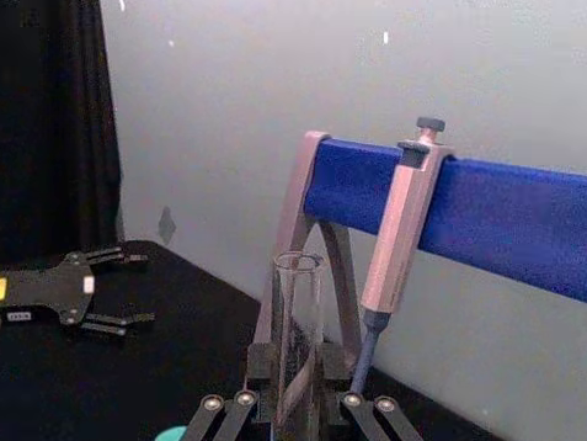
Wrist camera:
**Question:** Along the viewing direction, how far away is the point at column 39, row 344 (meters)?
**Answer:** about 0.588 meters

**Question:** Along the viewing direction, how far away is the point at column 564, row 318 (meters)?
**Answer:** about 0.412 meters

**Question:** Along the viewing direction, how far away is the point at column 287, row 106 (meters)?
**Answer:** about 0.612 meters

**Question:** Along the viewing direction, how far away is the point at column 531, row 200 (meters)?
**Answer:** about 0.298 meters

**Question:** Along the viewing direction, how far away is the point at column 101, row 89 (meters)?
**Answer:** about 0.980 meters

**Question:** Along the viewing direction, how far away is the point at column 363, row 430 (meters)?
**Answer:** about 0.128 meters

